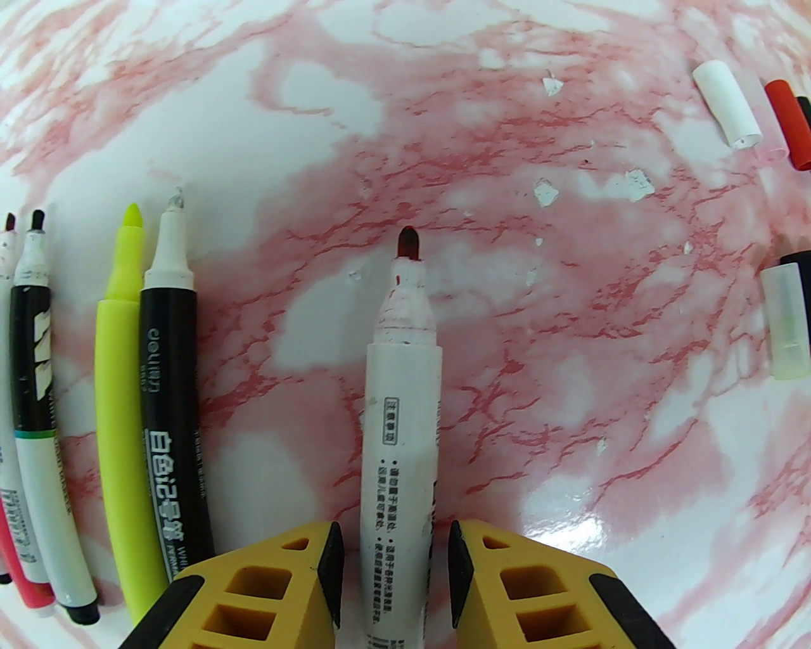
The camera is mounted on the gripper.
Input: Starting at the yellow pen at (x=119, y=433) in the picture, which direction, left or right, leads horizontally to the white pen at (x=403, y=357)?
Output: Right
Input: If I'm looking into the lens and want the white pen at (x=403, y=357) moved next to the yellow pen at (x=119, y=433), do I move it to my left or right?
Output: Right
